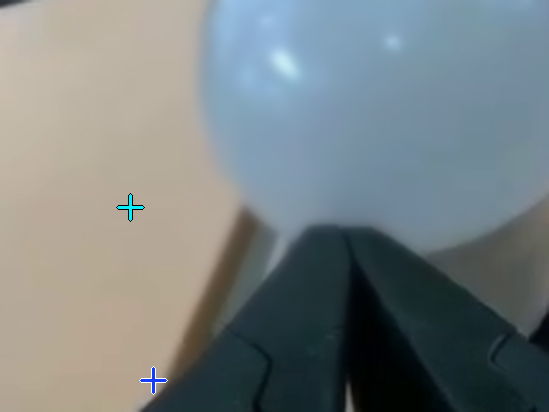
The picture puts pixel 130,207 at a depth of six hundred fifty-nine millimetres.
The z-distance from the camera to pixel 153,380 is four hundred ninety-two millimetres.
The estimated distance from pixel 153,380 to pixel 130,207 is two hundred millimetres.
